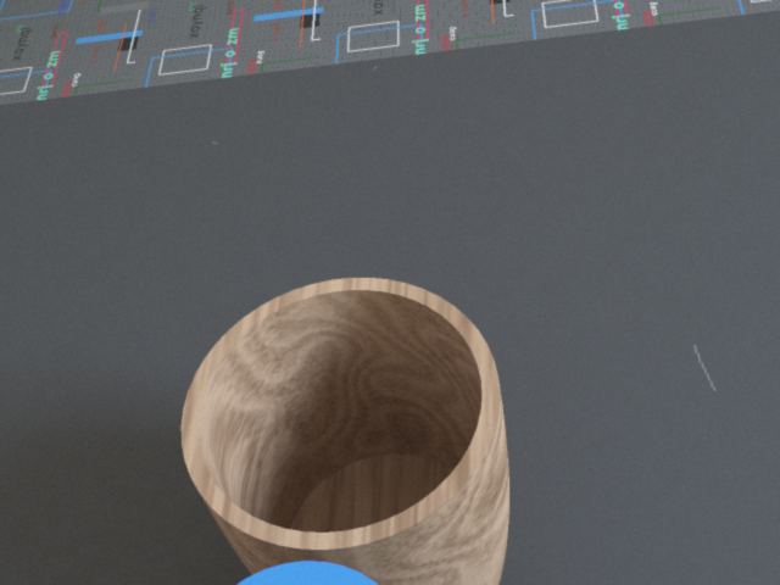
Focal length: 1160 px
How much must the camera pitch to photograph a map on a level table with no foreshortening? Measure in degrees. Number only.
40
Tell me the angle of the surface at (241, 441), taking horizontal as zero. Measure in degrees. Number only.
88
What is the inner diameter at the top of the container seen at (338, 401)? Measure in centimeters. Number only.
6
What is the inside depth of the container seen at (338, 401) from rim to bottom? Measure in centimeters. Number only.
6
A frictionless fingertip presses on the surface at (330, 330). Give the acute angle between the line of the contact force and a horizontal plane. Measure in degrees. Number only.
1
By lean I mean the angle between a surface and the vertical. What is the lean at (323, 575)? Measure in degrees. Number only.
90
